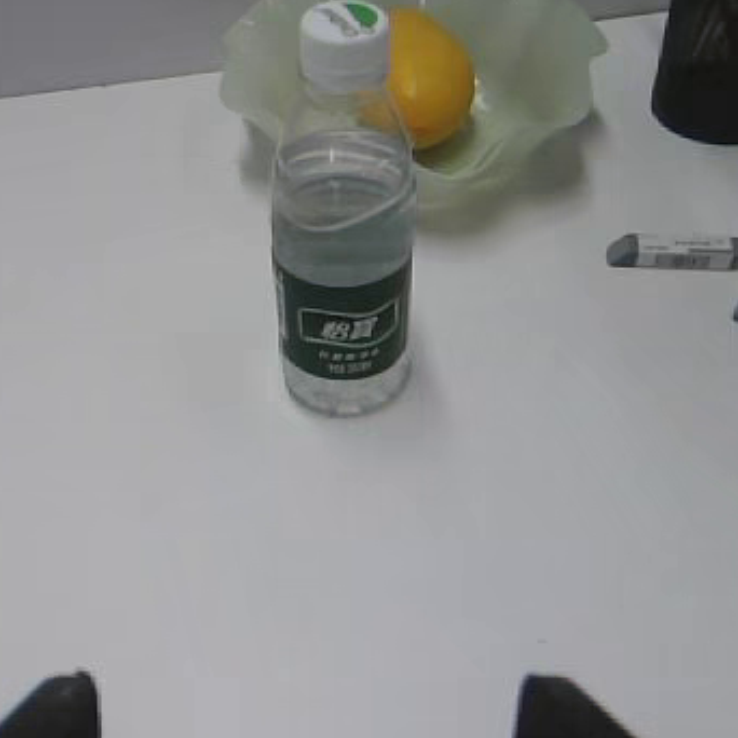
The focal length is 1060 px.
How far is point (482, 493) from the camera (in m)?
0.447
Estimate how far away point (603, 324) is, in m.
0.509
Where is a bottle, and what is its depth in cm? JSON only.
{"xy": [344, 249], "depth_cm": 41.3}
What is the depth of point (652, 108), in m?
0.627
